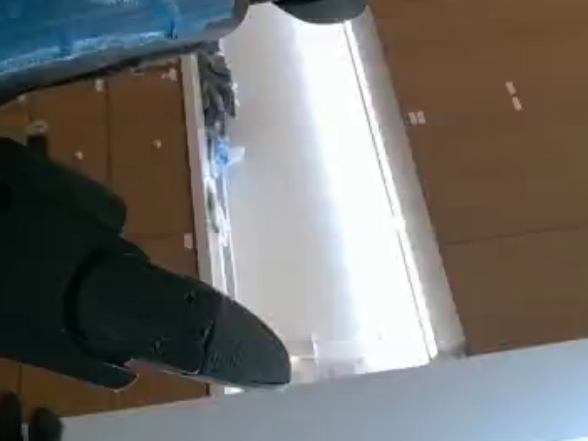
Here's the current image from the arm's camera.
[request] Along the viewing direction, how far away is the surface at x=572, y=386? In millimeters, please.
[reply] The surface at x=572, y=386 sits about 948 millimeters away.
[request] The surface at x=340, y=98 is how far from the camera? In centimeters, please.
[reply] Depth: 220.7 centimeters.
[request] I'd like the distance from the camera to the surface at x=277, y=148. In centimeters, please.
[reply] Approximately 215.8 centimeters.
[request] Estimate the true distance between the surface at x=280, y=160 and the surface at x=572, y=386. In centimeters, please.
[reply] That's roughly 133.1 centimeters.
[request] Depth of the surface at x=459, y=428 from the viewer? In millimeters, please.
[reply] Its depth is about 922 millimeters.
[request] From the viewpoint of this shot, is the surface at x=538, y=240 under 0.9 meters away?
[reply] no
